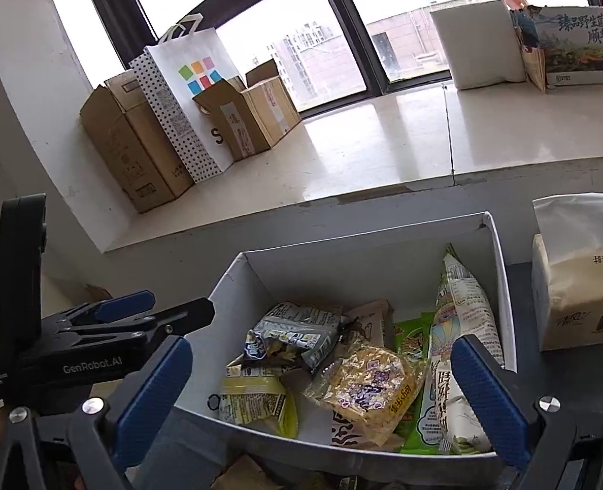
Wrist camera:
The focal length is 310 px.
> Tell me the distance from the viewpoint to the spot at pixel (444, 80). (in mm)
The depth is 651 millimetres.
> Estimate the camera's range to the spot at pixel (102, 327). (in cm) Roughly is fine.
The depth is 15 centimetres.
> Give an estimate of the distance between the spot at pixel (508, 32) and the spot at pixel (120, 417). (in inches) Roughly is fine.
About 28 inches, straight-line.
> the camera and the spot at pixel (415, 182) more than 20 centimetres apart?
Yes
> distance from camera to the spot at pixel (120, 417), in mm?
Close to 61 millimetres.
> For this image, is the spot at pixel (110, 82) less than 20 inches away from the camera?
No
